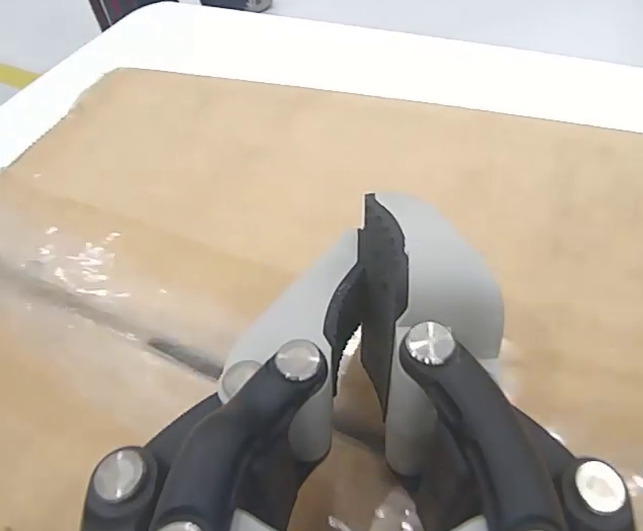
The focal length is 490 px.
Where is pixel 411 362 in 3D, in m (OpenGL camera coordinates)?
(0.015, -0.017, -0.083)

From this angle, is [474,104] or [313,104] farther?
[474,104]

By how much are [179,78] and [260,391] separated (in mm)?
194

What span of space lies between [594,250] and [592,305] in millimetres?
18

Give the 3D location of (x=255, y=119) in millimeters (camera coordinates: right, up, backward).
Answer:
(-29, 59, -199)

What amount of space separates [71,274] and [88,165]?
0.060 m

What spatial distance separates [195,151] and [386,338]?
128 millimetres

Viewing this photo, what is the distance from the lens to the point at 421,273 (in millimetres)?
96

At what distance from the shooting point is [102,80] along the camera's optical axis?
246 millimetres

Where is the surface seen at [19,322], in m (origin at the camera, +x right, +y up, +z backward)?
(-0.094, -0.018, -0.159)

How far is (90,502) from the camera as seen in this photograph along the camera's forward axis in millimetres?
70

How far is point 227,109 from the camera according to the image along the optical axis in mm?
208

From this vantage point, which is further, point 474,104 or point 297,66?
point 297,66

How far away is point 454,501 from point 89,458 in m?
0.092

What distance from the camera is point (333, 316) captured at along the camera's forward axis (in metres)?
0.099

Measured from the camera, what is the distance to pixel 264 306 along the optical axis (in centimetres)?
14.4

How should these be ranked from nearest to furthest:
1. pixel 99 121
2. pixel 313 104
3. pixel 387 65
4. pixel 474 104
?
1. pixel 313 104
2. pixel 99 121
3. pixel 474 104
4. pixel 387 65

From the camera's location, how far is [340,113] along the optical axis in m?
0.188

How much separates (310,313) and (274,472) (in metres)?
0.031

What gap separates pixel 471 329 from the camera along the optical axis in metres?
0.096

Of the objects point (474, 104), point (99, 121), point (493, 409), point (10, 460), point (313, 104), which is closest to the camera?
point (493, 409)

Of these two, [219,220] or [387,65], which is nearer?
[219,220]

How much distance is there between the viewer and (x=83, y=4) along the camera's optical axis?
2332 millimetres
